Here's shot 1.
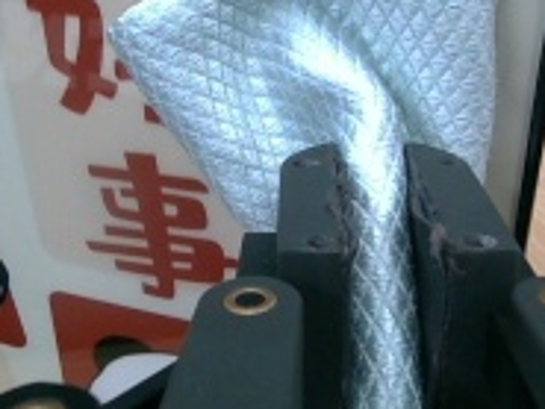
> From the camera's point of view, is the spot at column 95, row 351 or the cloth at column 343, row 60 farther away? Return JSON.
{"estimate": "spot at column 95, row 351"}
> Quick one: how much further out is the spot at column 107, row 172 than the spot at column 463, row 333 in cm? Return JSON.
{"estimate_cm": 8.9}
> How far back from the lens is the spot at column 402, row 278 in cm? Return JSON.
{"estimate_cm": 8.5}
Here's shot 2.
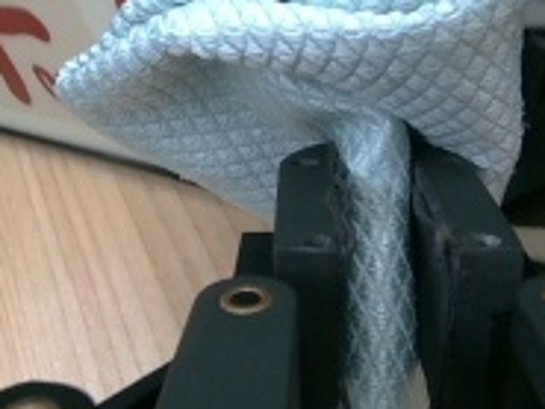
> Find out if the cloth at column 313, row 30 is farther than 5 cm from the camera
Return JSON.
{"estimate": true}
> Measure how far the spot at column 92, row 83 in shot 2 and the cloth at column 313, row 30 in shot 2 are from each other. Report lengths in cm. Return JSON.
{"estimate_cm": 3.5}
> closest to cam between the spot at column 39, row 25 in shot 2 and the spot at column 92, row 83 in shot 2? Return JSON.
{"estimate": "spot at column 92, row 83 in shot 2"}
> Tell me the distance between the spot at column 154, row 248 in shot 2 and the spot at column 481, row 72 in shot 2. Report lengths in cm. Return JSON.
{"estimate_cm": 9.7}
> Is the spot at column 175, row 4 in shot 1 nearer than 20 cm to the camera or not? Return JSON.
{"estimate": true}
